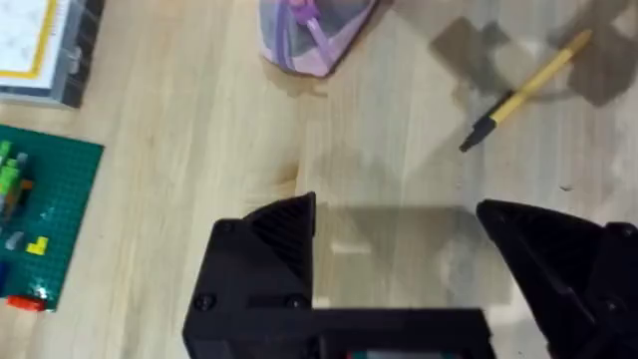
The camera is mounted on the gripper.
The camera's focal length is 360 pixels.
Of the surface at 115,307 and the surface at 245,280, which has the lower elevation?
the surface at 115,307

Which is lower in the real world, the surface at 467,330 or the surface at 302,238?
the surface at 302,238

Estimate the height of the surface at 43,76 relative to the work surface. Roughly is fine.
about 4 centimetres

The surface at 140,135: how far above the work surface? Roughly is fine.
about 0 centimetres

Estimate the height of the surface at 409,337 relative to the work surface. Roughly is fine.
about 23 centimetres

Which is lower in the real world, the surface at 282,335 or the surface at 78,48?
the surface at 78,48

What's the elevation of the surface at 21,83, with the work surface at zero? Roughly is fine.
about 4 centimetres

